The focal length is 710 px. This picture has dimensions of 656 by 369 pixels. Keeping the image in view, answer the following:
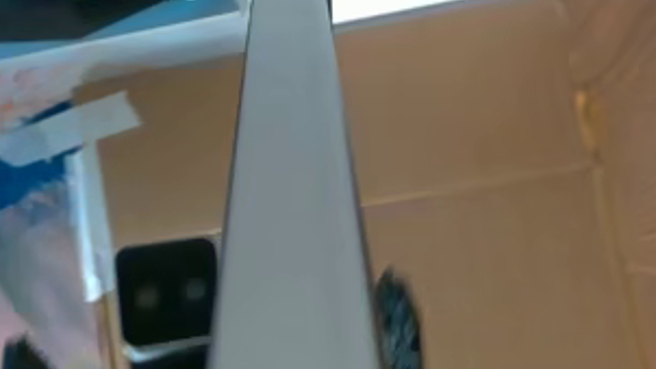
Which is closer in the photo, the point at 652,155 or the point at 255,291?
the point at 255,291

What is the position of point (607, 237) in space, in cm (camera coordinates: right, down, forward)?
(30.6, 5.8, 79.6)

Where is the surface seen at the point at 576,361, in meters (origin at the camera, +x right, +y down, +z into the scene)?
(0.269, 0.192, 0.783)

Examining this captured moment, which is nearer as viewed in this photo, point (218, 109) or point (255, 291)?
point (255, 291)

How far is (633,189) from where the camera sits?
0.723 metres

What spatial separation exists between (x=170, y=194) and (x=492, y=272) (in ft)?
1.261

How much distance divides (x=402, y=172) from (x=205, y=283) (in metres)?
0.574

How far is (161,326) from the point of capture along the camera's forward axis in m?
0.259

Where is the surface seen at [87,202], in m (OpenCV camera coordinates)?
(-0.292, 0.022, 0.840)

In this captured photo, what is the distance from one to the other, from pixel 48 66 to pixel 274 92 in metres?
0.857

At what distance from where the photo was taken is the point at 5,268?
32.75 inches

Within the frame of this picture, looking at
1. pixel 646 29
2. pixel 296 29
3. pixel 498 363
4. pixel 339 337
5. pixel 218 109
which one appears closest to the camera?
pixel 339 337

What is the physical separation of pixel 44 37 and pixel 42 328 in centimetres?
35.2

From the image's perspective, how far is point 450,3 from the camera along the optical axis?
844 mm

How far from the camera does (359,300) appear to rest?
0.228 feet

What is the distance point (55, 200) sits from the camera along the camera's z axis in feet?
2.761

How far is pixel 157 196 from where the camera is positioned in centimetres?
84.0

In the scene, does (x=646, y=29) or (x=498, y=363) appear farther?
(x=498, y=363)

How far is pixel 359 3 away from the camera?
82.5 cm

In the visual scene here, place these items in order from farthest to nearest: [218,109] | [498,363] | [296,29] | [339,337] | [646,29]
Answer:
[218,109]
[498,363]
[646,29]
[296,29]
[339,337]

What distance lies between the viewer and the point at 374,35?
84.6 centimetres

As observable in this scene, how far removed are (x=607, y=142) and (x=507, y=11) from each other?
19.2 centimetres

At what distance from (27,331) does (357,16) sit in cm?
54.7
